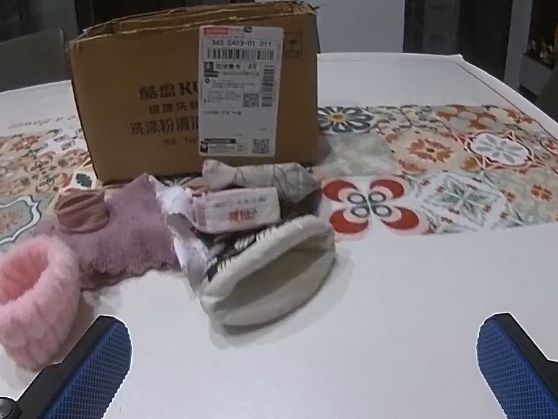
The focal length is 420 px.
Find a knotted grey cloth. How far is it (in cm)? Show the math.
Location: (267, 175)
Edge pixels: (202, 168), (317, 186)
Span in pixels = √((317 − 202)² + (186 − 168)²) = 116 px
True span ≈ 9.3 cm
Distance from the camera = focal length × true span ÷ span in pixels = 420 × 9.3 ÷ 116 = 33.7 cm
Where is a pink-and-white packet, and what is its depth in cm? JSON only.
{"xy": [239, 210], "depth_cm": 27.5}
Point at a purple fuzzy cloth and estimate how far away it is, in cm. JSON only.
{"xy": [124, 232], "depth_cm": 30.1}
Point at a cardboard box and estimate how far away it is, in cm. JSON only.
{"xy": [195, 96], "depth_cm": 36.6}
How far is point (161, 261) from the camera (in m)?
0.293
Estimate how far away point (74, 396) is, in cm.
7.3
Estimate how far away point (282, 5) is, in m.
0.462
